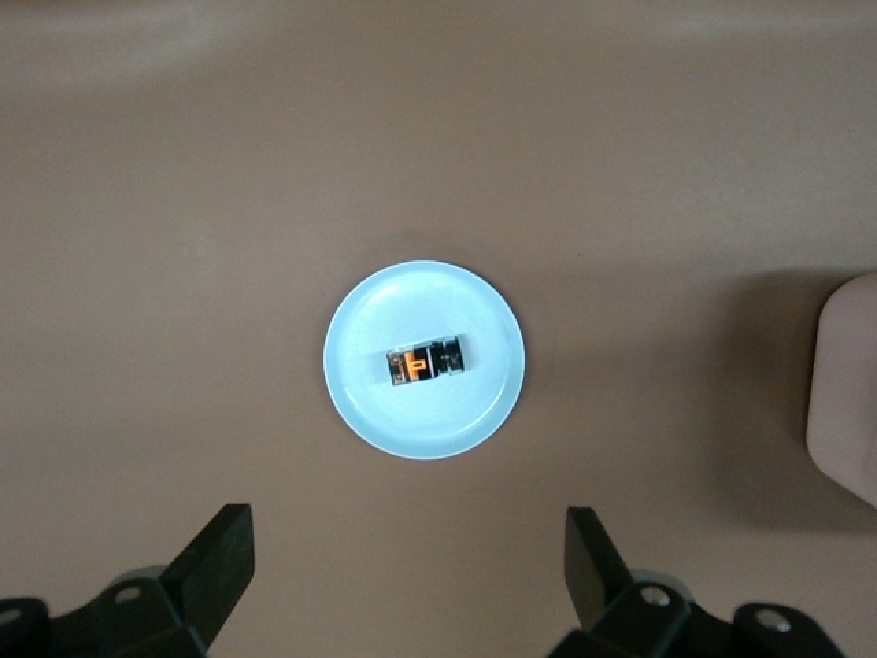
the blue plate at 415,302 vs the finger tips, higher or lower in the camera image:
higher
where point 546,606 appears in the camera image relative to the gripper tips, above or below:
below
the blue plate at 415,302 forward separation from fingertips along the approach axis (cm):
33.5
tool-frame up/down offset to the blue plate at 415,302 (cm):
6.3 up
